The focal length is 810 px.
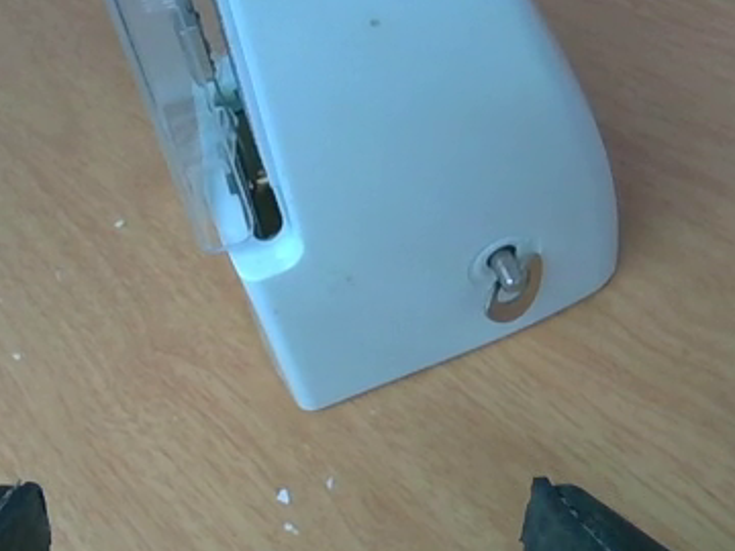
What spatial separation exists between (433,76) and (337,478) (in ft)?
0.395

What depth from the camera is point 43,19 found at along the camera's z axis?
0.375 m

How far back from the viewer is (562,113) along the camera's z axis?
18.2cm

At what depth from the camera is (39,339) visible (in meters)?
0.279

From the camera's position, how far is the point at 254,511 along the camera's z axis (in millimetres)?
232

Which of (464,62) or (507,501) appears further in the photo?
(507,501)

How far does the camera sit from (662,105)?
270mm

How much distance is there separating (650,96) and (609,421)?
11.3 centimetres

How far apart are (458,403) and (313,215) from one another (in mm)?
81

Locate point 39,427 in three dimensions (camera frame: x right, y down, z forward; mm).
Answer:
(-110, 51, 261)

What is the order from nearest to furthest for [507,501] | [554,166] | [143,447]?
1. [554,166]
2. [507,501]
3. [143,447]

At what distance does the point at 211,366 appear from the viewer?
0.259 metres

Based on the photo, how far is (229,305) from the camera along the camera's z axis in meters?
0.269

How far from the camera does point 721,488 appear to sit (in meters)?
0.210

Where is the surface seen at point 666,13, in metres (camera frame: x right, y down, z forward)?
(0.104, -0.092, 0.289)

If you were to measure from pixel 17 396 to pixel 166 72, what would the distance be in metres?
0.162

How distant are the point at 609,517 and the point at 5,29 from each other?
388 millimetres

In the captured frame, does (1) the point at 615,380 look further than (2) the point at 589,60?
No

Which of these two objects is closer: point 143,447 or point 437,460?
point 437,460

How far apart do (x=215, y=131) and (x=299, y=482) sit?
0.113 metres

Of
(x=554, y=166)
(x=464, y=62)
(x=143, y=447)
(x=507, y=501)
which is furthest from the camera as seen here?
(x=143, y=447)

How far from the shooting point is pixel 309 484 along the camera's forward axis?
0.232 m

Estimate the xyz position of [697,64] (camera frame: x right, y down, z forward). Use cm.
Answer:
(10.8, -7.0, 27.5)
